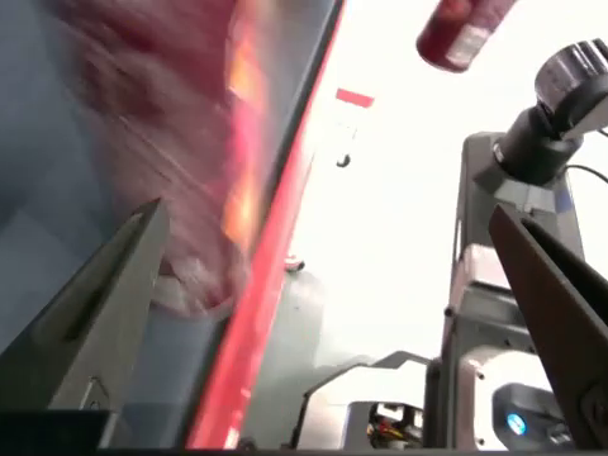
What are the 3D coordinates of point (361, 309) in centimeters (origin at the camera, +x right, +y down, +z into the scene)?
(18.7, 27.0, 135.9)

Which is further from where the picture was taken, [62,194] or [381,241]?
[381,241]

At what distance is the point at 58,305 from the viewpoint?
0.267 feet

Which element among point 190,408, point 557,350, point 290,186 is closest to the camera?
point 557,350

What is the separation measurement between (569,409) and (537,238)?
0.043 metres

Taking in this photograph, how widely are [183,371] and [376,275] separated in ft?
4.142

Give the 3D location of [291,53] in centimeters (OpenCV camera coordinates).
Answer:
(-1.2, -16.3, 39.1)

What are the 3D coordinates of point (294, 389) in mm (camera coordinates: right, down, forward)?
(-28, 462, 1174)

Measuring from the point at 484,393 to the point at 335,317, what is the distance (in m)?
0.941

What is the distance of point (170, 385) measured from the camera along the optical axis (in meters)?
0.214

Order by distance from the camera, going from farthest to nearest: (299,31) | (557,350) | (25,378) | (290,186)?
(299,31)
(290,186)
(557,350)
(25,378)

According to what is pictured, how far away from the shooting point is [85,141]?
0.952 feet

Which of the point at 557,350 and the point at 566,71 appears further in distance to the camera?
the point at 566,71

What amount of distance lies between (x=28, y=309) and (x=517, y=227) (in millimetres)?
238

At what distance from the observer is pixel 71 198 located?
0.262 meters

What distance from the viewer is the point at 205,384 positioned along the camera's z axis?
0.218 metres

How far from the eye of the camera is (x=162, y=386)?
213mm

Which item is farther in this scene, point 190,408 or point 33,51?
point 33,51

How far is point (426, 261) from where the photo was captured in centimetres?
150.3

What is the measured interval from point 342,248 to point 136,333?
1370mm

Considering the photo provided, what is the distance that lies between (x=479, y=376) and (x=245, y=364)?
0.888 ft

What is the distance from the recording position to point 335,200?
1.547 meters

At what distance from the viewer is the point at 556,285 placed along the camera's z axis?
3.72 inches
